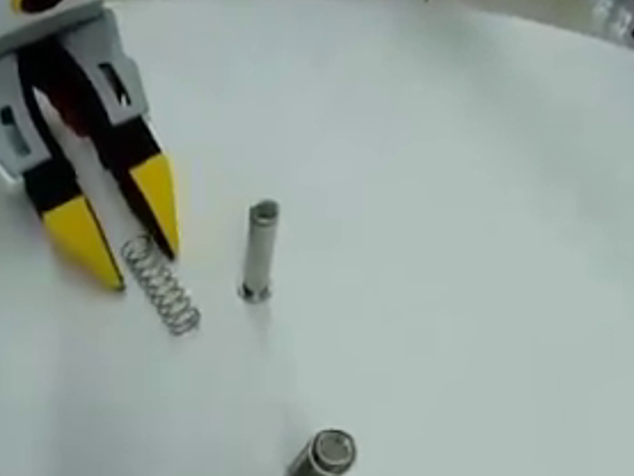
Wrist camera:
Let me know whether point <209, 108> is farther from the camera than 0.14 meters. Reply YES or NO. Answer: YES
